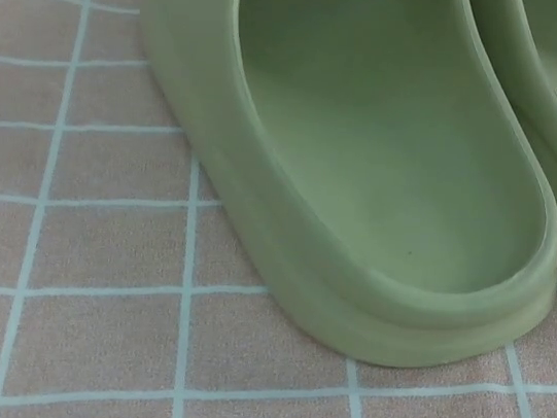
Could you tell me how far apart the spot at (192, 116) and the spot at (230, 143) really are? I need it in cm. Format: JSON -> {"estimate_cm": 3.2}
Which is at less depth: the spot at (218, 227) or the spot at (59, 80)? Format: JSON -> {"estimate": "spot at (218, 227)"}
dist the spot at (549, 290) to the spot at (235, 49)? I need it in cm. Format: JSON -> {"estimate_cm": 11.8}
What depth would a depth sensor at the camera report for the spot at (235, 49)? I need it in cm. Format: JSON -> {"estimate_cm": 28.8}
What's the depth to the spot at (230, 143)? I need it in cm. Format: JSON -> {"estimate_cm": 28.8}
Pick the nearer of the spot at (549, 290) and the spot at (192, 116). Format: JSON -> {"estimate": "spot at (549, 290)"}
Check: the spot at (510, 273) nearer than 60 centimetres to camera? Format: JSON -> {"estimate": true}
